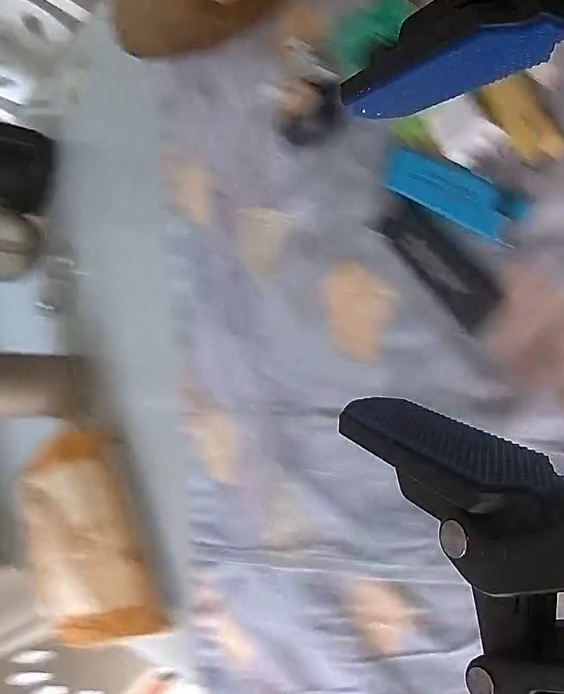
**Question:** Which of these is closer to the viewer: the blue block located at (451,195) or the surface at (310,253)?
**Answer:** the blue block located at (451,195)

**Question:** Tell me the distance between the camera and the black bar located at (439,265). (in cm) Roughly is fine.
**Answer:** 25 centimetres

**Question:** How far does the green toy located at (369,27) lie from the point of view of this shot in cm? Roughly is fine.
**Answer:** 23 centimetres

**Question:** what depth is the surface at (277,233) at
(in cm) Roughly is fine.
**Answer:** 34 centimetres

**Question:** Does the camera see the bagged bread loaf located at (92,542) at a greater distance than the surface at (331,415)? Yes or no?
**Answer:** yes

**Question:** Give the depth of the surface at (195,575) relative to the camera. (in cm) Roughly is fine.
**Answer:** 39 centimetres

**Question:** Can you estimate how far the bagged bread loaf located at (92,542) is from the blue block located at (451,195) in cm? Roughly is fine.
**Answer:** 37 centimetres

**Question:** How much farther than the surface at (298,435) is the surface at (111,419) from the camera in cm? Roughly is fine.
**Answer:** 17 centimetres

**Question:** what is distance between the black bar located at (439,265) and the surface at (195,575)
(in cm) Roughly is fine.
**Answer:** 29 centimetres

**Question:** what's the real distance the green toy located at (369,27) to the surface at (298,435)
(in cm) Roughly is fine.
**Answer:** 23 centimetres

